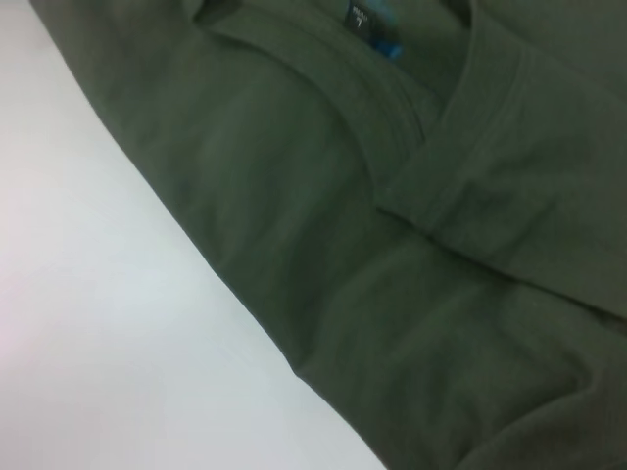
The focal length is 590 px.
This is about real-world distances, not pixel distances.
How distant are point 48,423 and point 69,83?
18.5 cm

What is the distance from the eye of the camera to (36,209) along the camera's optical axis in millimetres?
316

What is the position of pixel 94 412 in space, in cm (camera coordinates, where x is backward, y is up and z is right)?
(-26.6, -7.8, -10.0)

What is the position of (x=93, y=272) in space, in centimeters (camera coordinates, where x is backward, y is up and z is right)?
(-29.1, -1.7, -11.0)

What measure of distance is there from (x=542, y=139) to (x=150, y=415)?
20.8cm

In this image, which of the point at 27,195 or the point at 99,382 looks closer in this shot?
the point at 99,382

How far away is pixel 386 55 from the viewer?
0.939 ft

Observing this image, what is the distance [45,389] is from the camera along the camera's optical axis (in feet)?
0.905

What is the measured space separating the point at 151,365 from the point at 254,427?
56mm

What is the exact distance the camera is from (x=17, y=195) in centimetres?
32.2

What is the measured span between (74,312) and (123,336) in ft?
0.098

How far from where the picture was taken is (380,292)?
0.257m

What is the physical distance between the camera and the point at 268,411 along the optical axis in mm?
249

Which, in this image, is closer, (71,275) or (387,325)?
(387,325)

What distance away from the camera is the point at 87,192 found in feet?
1.016

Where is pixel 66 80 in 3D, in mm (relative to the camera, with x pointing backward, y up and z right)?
(-339, 89, -144)

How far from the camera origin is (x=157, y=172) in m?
0.282

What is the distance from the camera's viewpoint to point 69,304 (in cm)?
28.8

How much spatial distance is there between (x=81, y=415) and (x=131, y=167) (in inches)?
4.82

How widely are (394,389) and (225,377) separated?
73 mm
